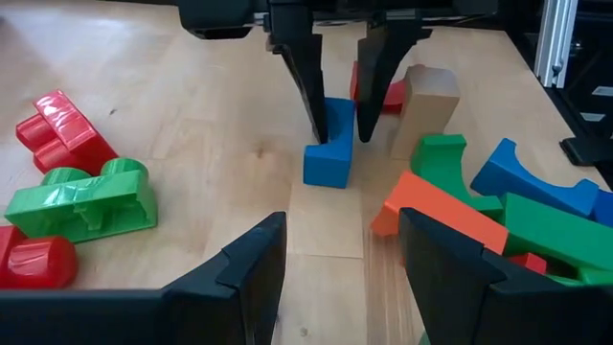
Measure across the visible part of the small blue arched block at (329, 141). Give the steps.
True size ≈ 6.5 cm
Edges: (324, 186), (334, 98)
Apparent size = sqrt((334 - 324)^2 + (186 - 98)^2) = 89 px
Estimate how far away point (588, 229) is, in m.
0.167
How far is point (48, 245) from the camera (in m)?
0.153
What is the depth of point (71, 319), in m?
0.037
